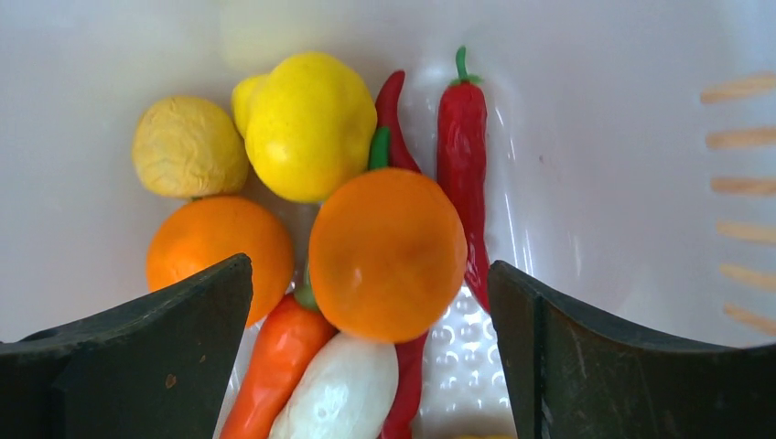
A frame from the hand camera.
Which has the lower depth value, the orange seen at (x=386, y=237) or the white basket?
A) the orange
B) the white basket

A)

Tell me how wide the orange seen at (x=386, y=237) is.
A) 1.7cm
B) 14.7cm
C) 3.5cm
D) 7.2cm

D)

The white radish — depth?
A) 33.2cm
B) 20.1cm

B)

